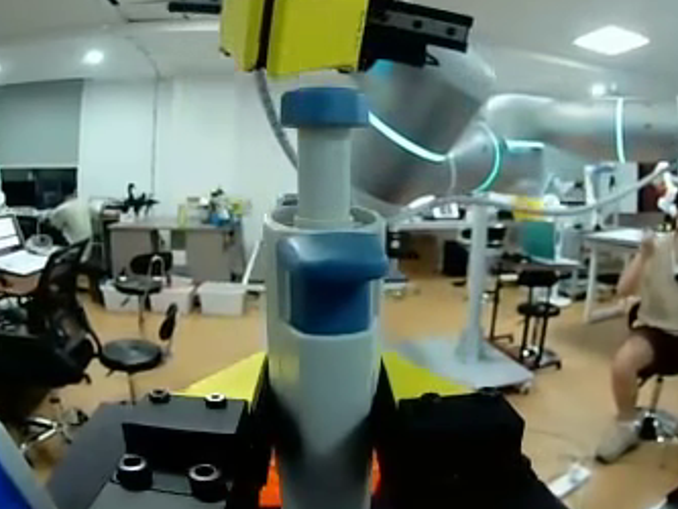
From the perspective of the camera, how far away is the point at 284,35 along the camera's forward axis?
0.092 m

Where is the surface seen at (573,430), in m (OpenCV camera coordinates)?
(1.171, 0.925, 1.827)

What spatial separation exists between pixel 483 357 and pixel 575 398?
666 mm

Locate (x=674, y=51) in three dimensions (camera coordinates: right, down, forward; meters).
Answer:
(3.719, -2.006, 3.249)

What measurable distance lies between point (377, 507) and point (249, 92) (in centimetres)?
509.8

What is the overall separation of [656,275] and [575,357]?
55.91 inches

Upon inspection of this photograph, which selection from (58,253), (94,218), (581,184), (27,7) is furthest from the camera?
(581,184)

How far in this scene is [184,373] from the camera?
2.510 metres

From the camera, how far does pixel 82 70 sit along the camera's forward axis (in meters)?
4.215

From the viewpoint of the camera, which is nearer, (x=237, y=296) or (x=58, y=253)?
(x=58, y=253)

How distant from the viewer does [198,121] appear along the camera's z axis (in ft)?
15.836

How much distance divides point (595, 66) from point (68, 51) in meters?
6.033

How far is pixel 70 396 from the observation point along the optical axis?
198.9 cm

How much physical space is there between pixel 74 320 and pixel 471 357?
7.175ft

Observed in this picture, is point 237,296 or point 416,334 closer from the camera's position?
point 416,334

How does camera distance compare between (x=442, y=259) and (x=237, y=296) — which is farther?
(x=442, y=259)

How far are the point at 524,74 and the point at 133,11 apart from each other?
4454mm

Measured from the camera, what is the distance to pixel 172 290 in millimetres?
3556

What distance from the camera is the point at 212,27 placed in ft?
10.906

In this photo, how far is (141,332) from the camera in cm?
291.7

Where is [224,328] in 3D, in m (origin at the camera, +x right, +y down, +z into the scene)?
(-0.903, 0.613, 3.365)

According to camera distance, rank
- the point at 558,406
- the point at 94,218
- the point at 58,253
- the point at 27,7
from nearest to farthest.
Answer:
the point at 58,253
the point at 558,406
the point at 27,7
the point at 94,218

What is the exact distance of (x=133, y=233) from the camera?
3632mm
